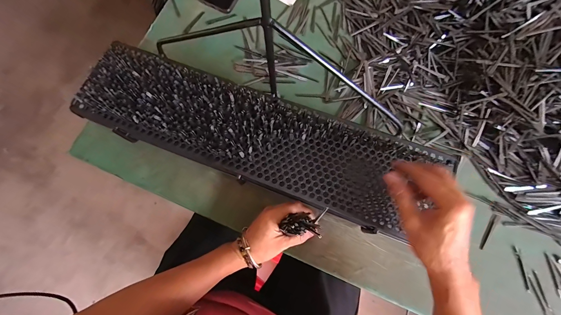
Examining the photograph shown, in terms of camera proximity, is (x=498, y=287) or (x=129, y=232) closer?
(x=498, y=287)

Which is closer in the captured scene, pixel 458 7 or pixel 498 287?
pixel 498 287

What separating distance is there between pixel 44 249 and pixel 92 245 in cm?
21.4

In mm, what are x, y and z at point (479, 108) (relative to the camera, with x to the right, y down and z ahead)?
(349, -86, 444)

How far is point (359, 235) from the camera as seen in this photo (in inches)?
16.48

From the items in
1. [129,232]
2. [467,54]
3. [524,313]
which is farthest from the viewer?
[129,232]

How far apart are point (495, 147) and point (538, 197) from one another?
10.1cm

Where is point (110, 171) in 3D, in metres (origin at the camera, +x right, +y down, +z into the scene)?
(-0.307, 0.025, 0.456)

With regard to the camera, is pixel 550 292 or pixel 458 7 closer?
pixel 550 292

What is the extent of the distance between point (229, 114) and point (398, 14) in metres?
0.405

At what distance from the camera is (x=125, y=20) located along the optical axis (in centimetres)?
135.1

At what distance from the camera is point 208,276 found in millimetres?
341

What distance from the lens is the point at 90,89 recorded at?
40.9cm

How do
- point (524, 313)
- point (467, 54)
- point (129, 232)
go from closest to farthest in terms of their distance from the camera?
point (524, 313) < point (467, 54) < point (129, 232)

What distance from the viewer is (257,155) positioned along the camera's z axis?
1.269 ft

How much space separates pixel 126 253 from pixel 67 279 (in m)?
0.267

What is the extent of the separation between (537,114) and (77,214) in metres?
1.445

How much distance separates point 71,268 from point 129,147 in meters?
0.960

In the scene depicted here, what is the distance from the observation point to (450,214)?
0.838 ft

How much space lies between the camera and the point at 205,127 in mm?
385

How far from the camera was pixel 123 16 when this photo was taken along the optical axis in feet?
4.404

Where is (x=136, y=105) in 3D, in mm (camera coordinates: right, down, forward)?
(-223, -81, 392)

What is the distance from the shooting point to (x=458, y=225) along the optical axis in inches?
10.11
